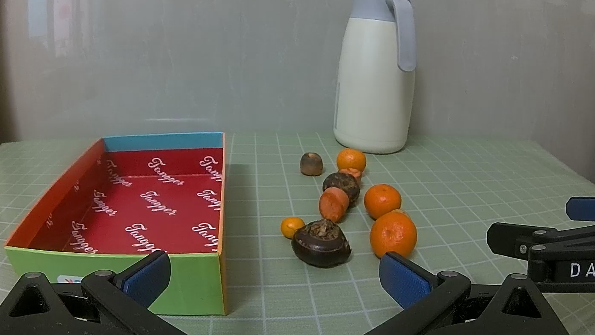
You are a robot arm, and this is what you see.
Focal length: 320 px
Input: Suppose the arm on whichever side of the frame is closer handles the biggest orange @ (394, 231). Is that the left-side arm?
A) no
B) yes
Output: A)
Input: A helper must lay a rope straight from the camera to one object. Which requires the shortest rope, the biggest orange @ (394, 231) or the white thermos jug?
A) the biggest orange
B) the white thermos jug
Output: A)
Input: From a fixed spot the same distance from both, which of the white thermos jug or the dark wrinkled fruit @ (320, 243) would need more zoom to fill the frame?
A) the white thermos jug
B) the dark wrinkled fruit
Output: B)
